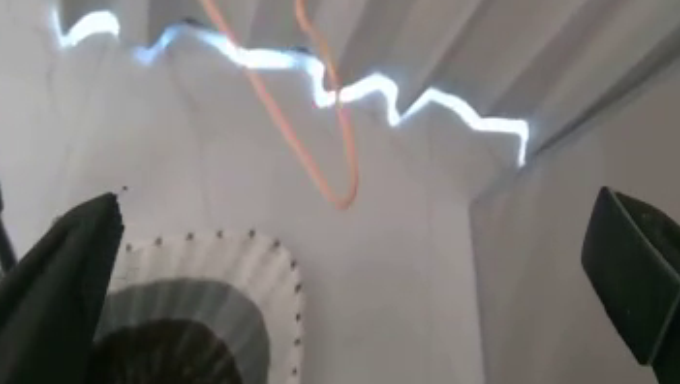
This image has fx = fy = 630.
estimated depth of the surface at 518,216:
1.38 meters
the surface at 485,20 range from camera:
1.33 meters
farther from viewpoint the surface at 475,90 vs the surface at 640,96:
the surface at 475,90
the surface at 504,216 depth from viewpoint:
1.42 meters
the surface at 611,348 distance from viewpoint:
1.07 meters
